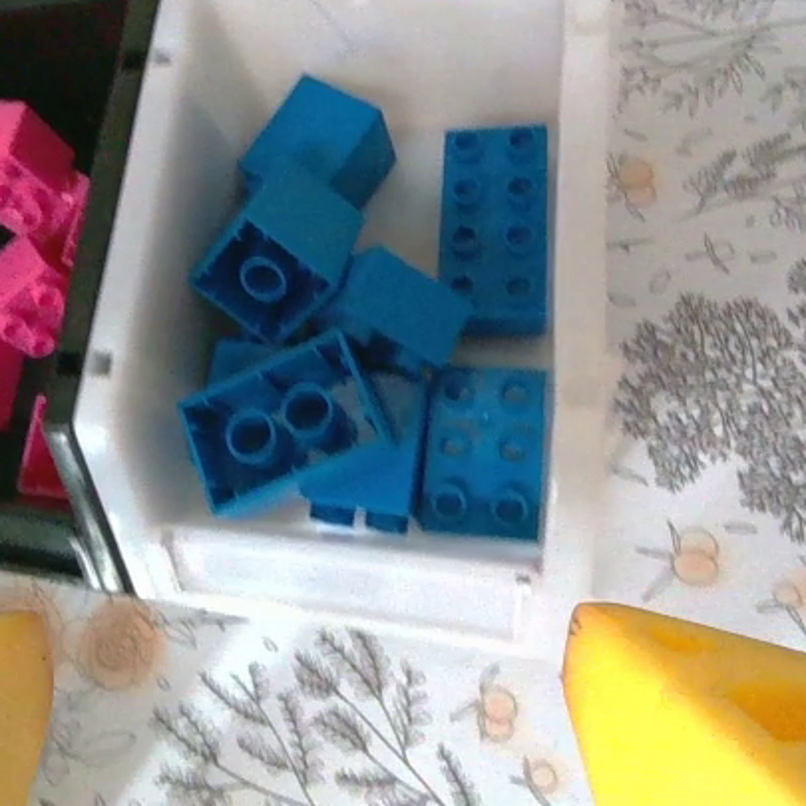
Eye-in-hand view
Question: Looking through the camera, which side of the blue lego at (494, 231) does the blue brick at (277, 263) not sit on, left or right?
[A] left [B] right
Answer: B

Question: If the camera were pointing due north, would the blue brick at (277, 263) be west or east of the blue lego at (494, 231)?
[A] west [B] east
Answer: A

